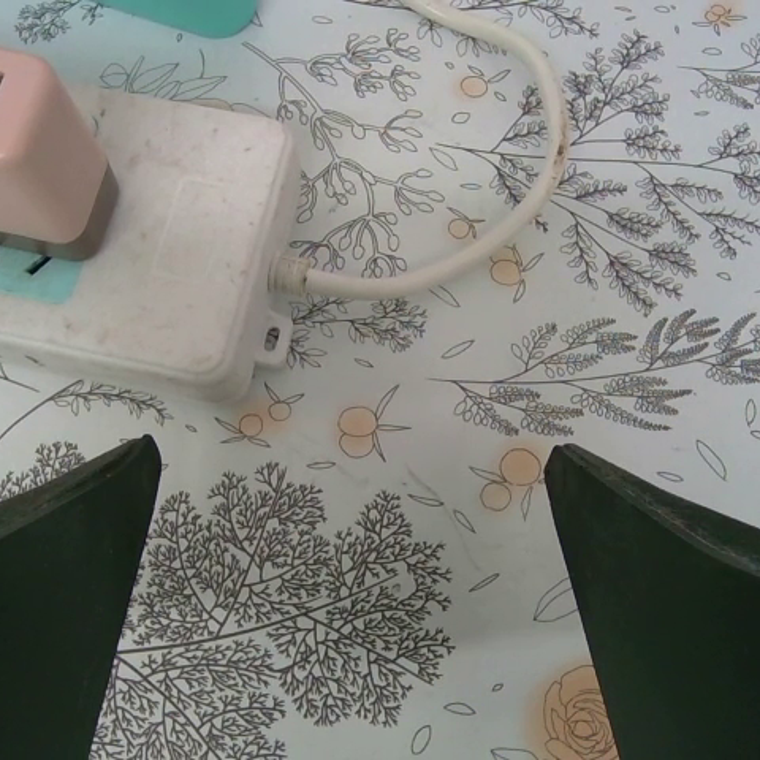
[request] If the image were displayed upside down on a monitor, which of the teal plug @ x=201, y=22 or the white power strip @ x=167, y=312 would a viewer see further down the screen?
[reply] the teal plug
[request] Suppose someone nudged the white power strip @ x=167, y=312 closer to the gripper. In the camera's view, would it shift right or left?
[reply] right
[request] If this photo were printed across a two-page spread, which page would the white power strip @ x=167, y=312 be on, left or right?
[reply] left
